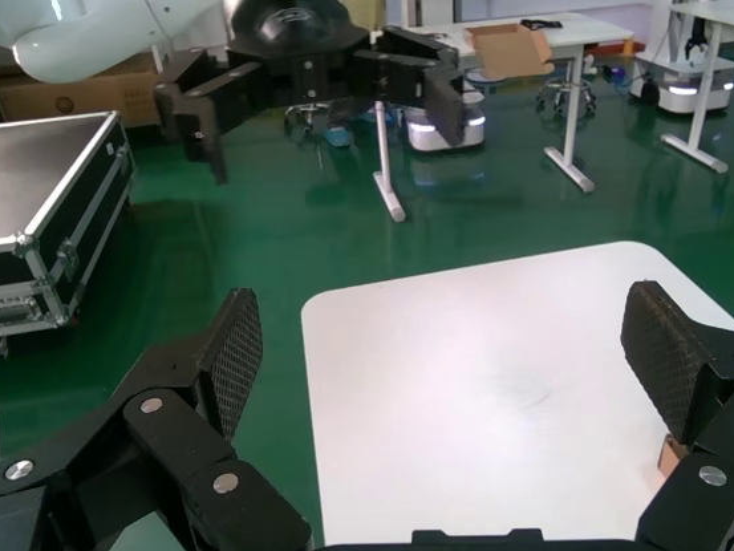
how much farther is point (283, 296) compared to point (570, 515)
1: 12 feet 2: 26 feet 3: 6 feet
3
how much farther is point (228, 213) compared to point (56, 157)
1: 1 foot 2: 2 feet 3: 3 feet
2
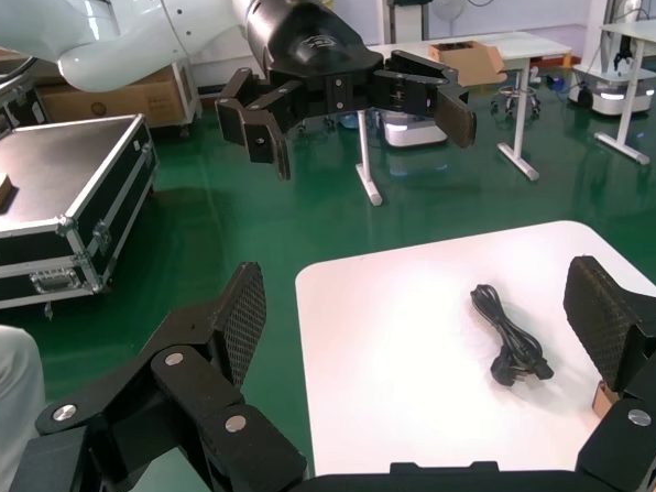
how much farther is point (423, 163) compared to point (371, 275)
1: 1 foot 2: 4 feet 3: 2 feet 4: 7 feet
4
how much farther is point (142, 194) compared to point (561, 421)
1: 3 feet 2: 7 feet 3: 1 foot
2
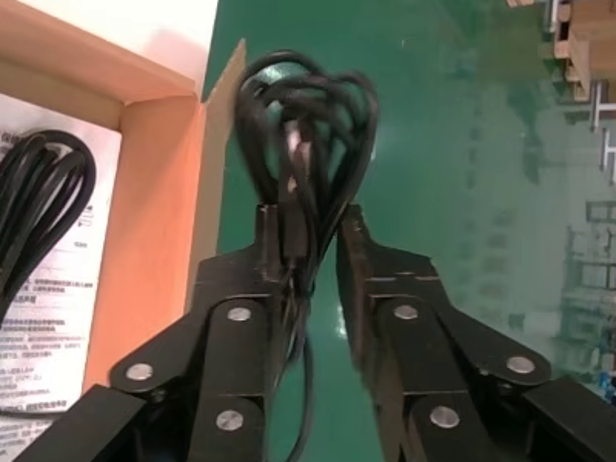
how much farther is point (448, 19) compared to point (210, 14)
1: 5 feet 2: 3 feet 3: 8 feet
3
